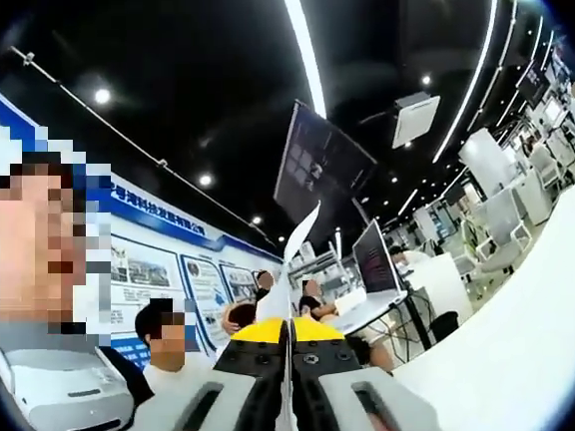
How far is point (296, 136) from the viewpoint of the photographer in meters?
0.76

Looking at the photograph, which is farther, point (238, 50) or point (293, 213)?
point (238, 50)

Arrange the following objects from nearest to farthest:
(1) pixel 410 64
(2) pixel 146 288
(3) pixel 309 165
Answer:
1. (3) pixel 309 165
2. (2) pixel 146 288
3. (1) pixel 410 64

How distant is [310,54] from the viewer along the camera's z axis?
1.36 meters

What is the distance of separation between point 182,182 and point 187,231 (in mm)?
704

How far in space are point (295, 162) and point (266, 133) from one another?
1865 millimetres

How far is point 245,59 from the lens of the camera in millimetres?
1558

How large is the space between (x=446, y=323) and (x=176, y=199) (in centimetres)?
335.4

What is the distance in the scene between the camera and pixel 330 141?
2.143ft

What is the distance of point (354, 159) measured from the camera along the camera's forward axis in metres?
0.62

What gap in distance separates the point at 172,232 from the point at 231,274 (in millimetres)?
1145

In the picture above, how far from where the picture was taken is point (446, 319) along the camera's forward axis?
118.8 centimetres

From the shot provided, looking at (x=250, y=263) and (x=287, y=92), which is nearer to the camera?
(x=287, y=92)

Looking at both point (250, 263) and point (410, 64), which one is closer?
point (410, 64)

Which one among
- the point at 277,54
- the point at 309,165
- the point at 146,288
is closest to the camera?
the point at 309,165

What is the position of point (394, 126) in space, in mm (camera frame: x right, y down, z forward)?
(1703, -1442, 2835)

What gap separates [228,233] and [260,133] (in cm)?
206.5

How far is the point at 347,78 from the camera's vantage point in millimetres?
2084

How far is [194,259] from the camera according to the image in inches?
86.71

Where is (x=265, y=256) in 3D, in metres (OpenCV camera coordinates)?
(-0.538, 0.989, 4.960)

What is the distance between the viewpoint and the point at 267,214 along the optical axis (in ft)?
13.48

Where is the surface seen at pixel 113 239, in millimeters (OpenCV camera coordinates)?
(-1345, 170, 1208)

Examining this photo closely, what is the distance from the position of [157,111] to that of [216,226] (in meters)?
2.24
